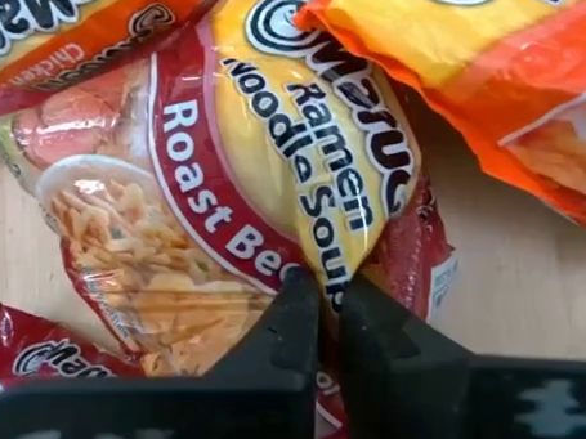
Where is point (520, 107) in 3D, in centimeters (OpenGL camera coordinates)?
(5.1, 2.5, -9.4)

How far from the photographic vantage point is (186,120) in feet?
0.34

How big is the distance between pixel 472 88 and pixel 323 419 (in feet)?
0.28

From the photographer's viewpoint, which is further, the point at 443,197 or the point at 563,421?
the point at 443,197

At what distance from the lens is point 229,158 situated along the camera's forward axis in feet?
0.33

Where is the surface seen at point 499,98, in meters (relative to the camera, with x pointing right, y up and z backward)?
(0.046, 0.027, -0.095)

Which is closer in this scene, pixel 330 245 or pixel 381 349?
pixel 381 349

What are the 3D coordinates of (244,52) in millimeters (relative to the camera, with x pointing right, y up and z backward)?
(-13, 43, -107)

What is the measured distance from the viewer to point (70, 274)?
0.11 metres

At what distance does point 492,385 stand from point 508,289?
102mm

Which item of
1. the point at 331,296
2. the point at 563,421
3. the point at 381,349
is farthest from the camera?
the point at 331,296

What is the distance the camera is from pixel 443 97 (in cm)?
10.0

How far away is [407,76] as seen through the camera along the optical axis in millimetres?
101

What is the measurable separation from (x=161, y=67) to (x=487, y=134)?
8.5 centimetres

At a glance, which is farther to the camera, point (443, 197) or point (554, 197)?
point (443, 197)

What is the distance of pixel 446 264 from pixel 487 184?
0.03 meters

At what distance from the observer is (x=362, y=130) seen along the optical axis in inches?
3.94

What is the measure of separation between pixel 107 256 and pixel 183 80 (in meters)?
0.05

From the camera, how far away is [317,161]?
97mm

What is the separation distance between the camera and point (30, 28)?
11.5cm

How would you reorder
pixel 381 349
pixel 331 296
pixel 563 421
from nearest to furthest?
pixel 563 421 < pixel 381 349 < pixel 331 296

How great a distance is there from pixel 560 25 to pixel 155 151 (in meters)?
0.10

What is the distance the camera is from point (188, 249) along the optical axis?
0.10 meters
